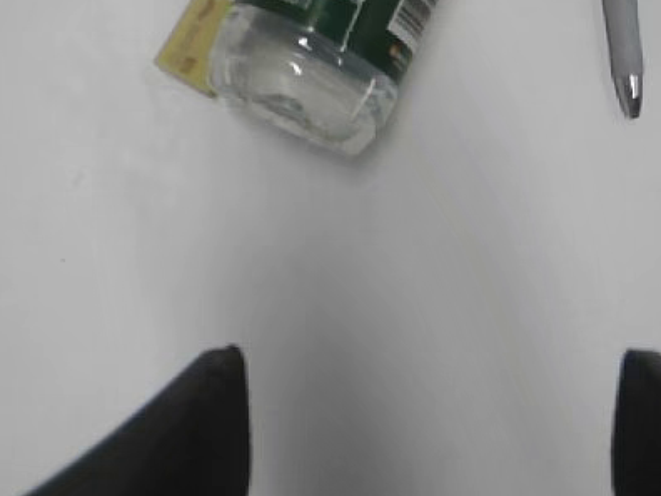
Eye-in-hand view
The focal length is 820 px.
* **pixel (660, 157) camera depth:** 30.4cm
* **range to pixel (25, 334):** 29.3cm
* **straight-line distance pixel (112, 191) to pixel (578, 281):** 17.1cm
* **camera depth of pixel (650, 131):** 30.3cm
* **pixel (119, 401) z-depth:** 29.6cm
